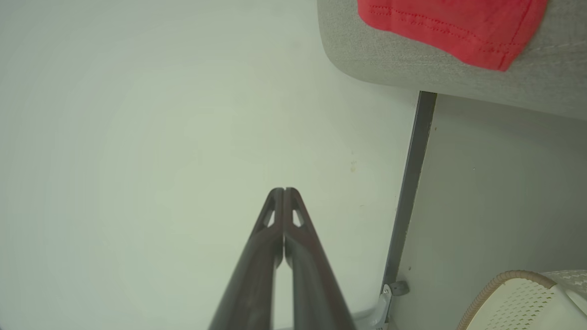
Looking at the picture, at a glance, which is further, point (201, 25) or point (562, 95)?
point (201, 25)

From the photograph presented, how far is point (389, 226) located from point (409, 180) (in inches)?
6.79

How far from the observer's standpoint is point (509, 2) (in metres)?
0.118

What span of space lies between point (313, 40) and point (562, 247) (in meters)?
0.598

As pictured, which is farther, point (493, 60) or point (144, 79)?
point (144, 79)

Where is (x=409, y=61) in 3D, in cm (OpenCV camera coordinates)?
(10.9, -9.7, 23.6)

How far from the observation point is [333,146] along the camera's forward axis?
0.653m

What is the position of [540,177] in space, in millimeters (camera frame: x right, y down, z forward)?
(433, 21, 407)

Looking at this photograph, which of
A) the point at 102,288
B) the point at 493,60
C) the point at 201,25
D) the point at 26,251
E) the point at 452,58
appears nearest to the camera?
the point at 493,60

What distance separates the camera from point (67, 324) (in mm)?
708

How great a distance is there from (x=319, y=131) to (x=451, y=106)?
33.0 cm

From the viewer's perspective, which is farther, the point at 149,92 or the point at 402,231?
the point at 402,231

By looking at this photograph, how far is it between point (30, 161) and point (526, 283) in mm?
974

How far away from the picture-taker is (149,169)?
1.930ft

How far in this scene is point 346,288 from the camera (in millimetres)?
879

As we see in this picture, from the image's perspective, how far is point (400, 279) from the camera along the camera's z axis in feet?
2.846

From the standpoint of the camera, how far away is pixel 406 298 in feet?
2.742

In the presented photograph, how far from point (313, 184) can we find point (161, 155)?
39.1cm

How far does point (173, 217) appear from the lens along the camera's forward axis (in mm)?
650

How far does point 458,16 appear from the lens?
0.448 feet

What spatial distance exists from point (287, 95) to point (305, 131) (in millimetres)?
98

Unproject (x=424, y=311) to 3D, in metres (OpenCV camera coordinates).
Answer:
(0.423, 0.471, 0.731)

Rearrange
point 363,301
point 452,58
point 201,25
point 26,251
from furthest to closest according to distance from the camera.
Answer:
point 363,301
point 26,251
point 201,25
point 452,58
